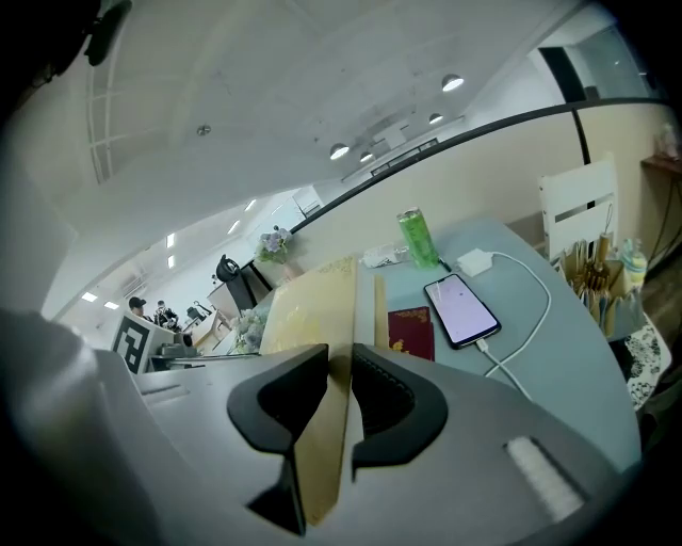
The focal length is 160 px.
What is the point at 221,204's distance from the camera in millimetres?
2302

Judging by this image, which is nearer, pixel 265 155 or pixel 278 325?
pixel 278 325

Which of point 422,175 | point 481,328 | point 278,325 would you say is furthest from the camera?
point 422,175

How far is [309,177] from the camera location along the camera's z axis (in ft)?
14.912

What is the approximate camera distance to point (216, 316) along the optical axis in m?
1.660

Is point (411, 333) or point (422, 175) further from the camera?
point (422, 175)

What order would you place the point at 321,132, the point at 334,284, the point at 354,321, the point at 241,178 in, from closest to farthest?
1. the point at 354,321
2. the point at 334,284
3. the point at 241,178
4. the point at 321,132

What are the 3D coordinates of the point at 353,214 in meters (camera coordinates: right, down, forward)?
(0.043, -0.203, 0.620)

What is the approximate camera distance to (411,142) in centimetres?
500.1

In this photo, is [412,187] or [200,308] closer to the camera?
[412,187]

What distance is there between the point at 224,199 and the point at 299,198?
11.031 feet

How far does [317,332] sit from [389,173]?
0.562 metres

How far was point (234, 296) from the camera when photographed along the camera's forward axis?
1.140 metres

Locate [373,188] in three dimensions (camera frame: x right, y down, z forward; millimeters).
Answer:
(112, -280, 540)

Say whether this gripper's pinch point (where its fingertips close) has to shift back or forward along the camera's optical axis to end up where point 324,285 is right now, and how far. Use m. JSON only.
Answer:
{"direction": "forward", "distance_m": 0.035}

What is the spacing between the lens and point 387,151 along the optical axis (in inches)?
216.49

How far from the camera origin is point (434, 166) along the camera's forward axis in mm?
429

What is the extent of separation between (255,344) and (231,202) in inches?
119.38

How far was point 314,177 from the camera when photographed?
15.629ft

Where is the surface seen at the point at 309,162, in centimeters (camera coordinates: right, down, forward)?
(-102.4, -321.0, 443.7)

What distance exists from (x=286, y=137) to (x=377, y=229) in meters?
4.137

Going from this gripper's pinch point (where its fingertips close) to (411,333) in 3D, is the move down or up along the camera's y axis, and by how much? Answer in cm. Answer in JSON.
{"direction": "down", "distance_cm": 3.9}

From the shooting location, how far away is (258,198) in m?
3.109

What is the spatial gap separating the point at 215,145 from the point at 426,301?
3829mm

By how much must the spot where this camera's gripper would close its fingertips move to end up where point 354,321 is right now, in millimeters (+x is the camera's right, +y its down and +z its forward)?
(16, -12, 8)

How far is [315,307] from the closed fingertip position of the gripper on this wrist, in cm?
3.8

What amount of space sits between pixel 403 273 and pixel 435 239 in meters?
0.182
